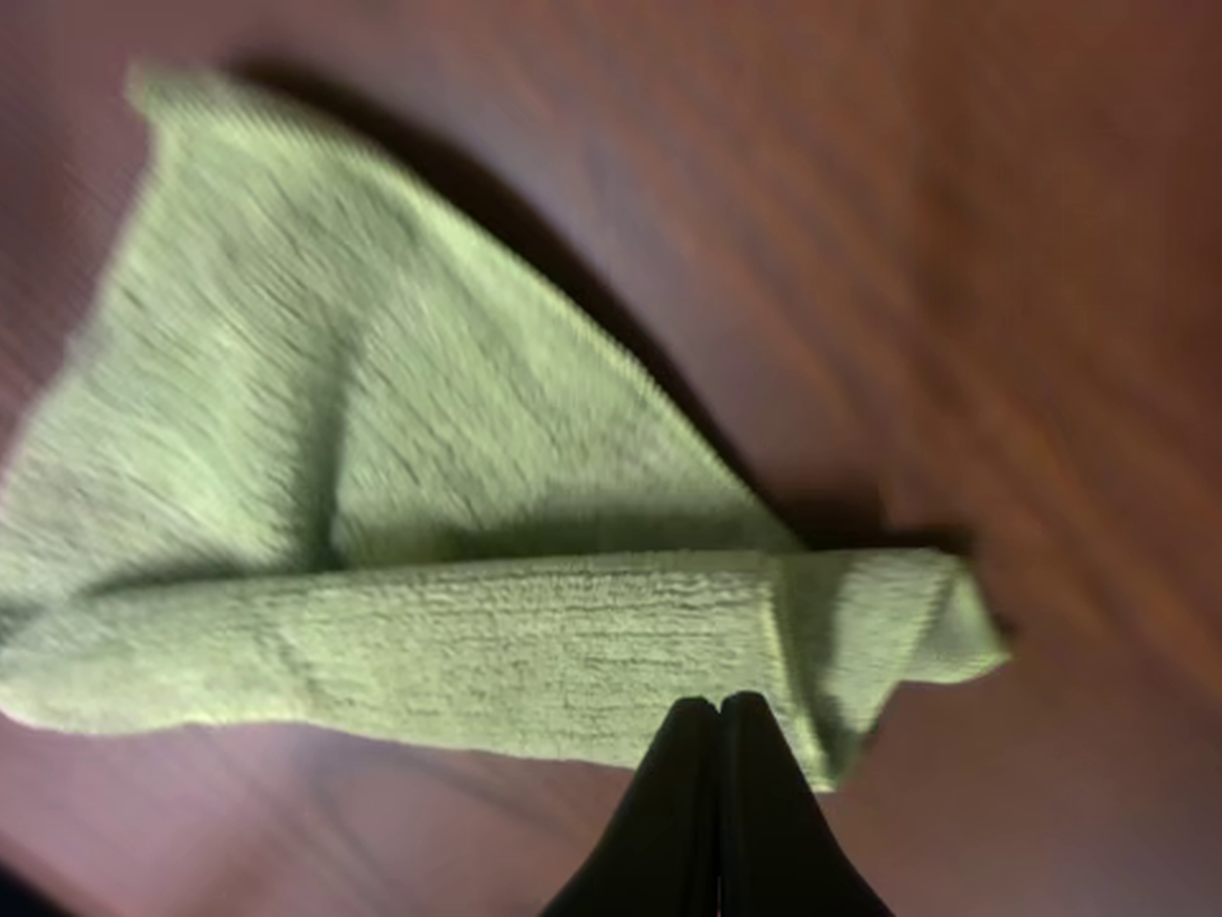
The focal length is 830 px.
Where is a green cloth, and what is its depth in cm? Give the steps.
Location: (367, 518)
Edge pixels: (60, 378), (946, 682)
Apparent span = √((946 − 60)² + (682 − 378)²) = 937 px
Physical span ≈ 27.1 cm
Distance = focal length × physical span / apparent span = 830 × 27.1 / 937 = 24.0 cm
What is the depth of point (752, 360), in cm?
22.4
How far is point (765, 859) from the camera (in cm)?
6.0
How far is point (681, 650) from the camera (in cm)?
20.9
